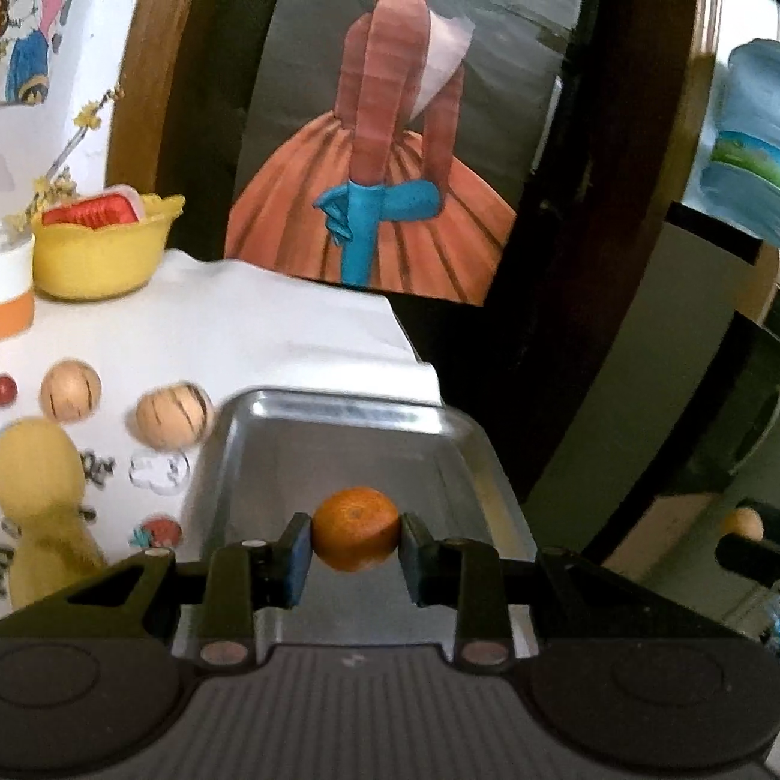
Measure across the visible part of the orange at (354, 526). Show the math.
Actual size ≈ 2.8 cm
Edges: (345, 489), (365, 568)
Apparent size = √((365 − 345)² + (568 − 489)²) = 81 px
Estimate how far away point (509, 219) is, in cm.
88.0
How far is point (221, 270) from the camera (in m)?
0.570
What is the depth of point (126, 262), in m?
0.409
